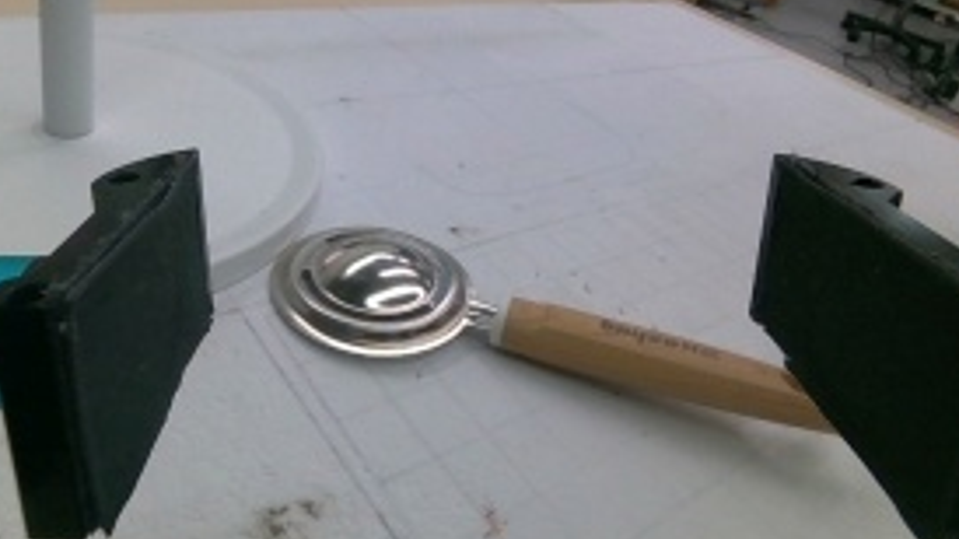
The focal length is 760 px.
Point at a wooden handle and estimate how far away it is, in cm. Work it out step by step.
Pixel: (659, 362)
Endpoints: (660, 392), (674, 337)
Size in pixels = sqrt((674 - 660)**2 + (392 - 337)**2) = 57 px
Physical size ~ 1.8 cm
Distance = focal length * physical size / size in pixels = 760 * 1.8 / 57 = 24.0 cm
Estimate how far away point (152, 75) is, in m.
0.367
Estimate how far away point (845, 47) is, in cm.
335.5
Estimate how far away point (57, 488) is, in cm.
6.8
